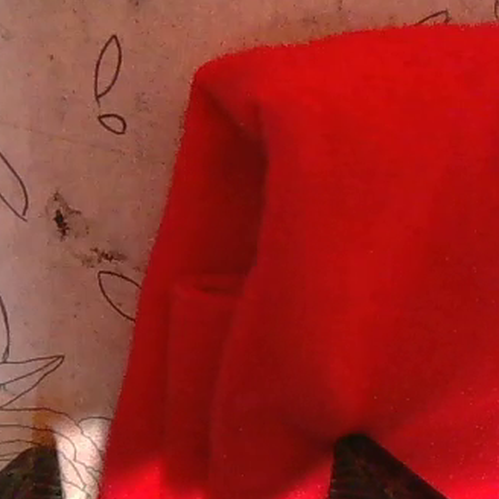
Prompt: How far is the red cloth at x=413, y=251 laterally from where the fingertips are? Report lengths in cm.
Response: It's 2.9 cm right.

